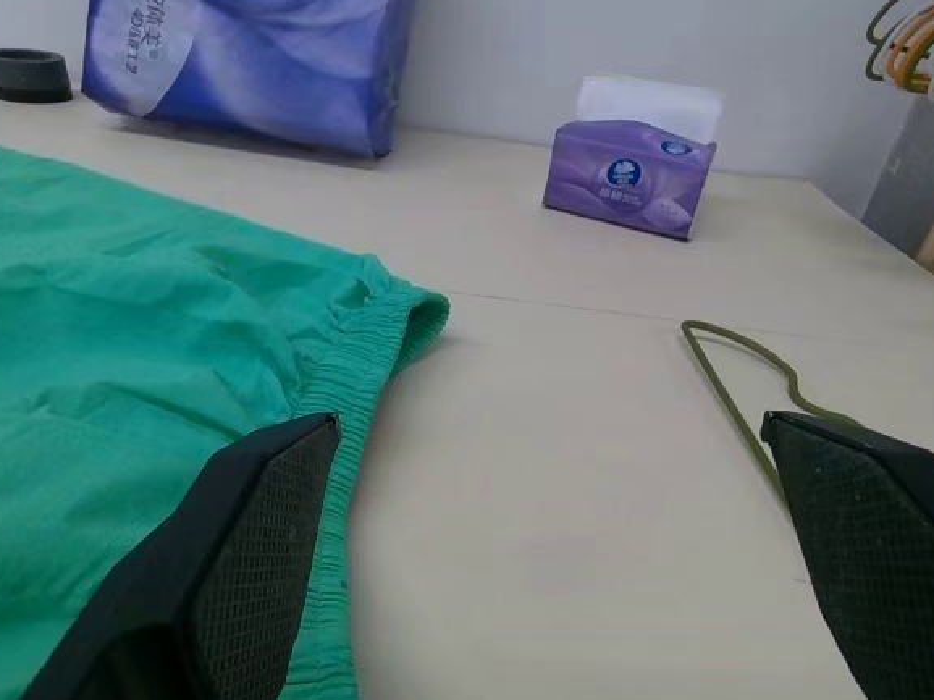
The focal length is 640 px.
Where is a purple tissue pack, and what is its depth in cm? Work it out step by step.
Location: (627, 173)
Endpoints: (553, 154), (700, 191)
Size in the image = sqrt((700 - 553)**2 + (191 - 154)**2) = 152 px
True size ~ 12.2 cm
Distance from the camera = focal length * true size / size in the image = 640 * 12.2 / 152 = 51.4 cm
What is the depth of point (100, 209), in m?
0.366
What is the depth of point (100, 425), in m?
0.192
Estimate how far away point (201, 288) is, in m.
0.265
